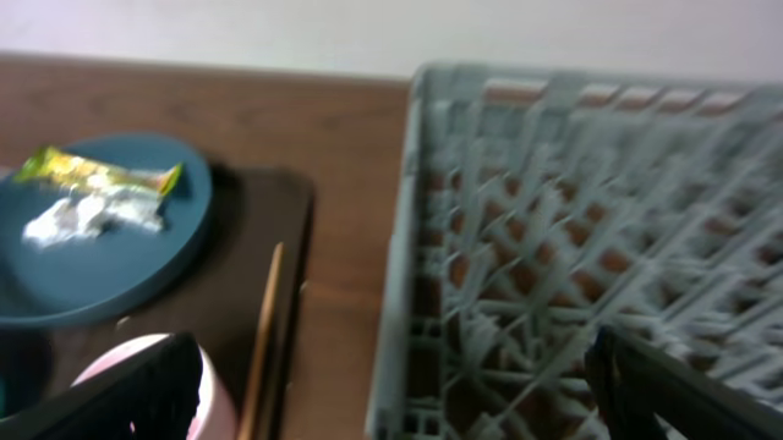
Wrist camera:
From the jaws, how far left or right is the pink cup? (in cm) No need to be exact. Don't use digits.

Left: ten centimetres.

From the jaws, how far left or right is the plate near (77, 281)? (in cm) No need to be exact. Don't use digits.

Left: twenty-seven centimetres.

Along the gripper frame's vertical axis, how far is the pink cup from where the gripper points? (in cm) No need to be exact. Don't use digits.

Down: eleven centimetres.

